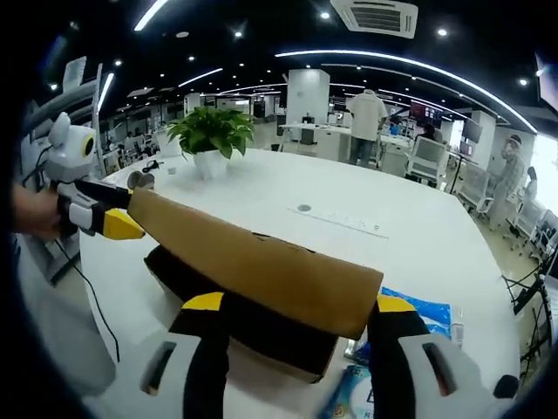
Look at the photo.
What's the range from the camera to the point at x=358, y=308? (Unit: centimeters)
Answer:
7.8 cm
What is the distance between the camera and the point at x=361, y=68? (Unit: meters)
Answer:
3.722 m
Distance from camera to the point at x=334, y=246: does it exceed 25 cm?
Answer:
yep
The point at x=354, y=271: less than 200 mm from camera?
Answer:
yep
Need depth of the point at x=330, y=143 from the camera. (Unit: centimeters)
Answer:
297.2 cm
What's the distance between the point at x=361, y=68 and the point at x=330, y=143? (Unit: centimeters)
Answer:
323.4 cm
